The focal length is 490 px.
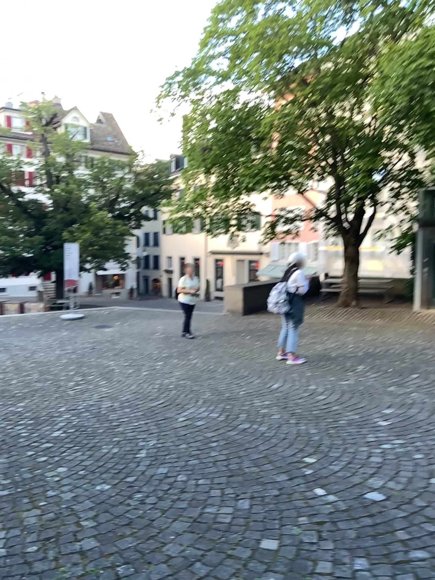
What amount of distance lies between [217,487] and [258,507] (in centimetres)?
35

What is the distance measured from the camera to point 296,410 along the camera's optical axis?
4.35 m

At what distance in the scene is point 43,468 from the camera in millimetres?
3287

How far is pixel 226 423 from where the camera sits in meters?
4.08

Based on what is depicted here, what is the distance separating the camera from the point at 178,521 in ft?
8.28

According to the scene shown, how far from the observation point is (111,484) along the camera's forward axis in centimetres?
298

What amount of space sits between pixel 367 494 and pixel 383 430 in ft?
3.52

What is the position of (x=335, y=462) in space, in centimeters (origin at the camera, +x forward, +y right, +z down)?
(315, 77, 116)

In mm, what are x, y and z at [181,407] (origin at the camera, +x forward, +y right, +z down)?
(4609, -335, 1179)

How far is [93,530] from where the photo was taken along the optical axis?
97.4 inches

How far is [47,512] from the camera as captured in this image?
8.81 feet

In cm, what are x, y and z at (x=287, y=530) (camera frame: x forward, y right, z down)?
(238, 35, 121)

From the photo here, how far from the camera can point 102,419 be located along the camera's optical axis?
4332 millimetres

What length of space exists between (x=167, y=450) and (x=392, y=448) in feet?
5.15

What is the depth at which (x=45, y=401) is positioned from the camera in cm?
497
